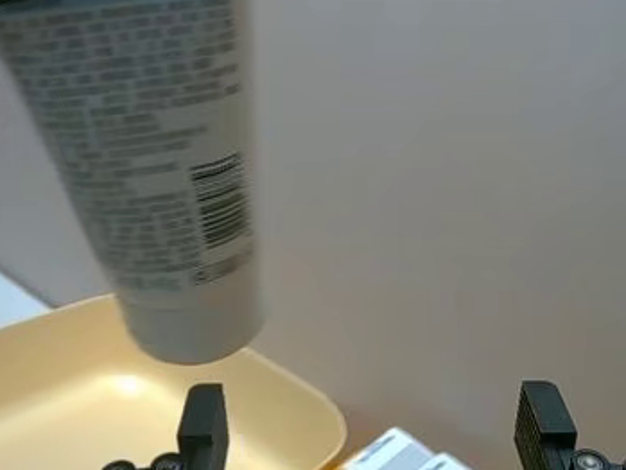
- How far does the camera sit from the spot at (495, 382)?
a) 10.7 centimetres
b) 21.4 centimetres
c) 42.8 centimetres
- c) 42.8 centimetres
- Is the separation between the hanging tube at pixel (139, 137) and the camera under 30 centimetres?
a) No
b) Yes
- b) Yes
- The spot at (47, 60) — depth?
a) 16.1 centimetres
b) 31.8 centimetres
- a) 16.1 centimetres
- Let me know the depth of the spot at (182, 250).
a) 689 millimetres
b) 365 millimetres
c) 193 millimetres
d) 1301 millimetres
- c) 193 millimetres
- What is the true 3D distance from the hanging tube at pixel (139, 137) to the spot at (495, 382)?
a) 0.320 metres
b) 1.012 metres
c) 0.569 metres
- a) 0.320 metres
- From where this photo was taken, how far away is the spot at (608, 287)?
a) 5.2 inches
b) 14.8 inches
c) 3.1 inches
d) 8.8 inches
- b) 14.8 inches
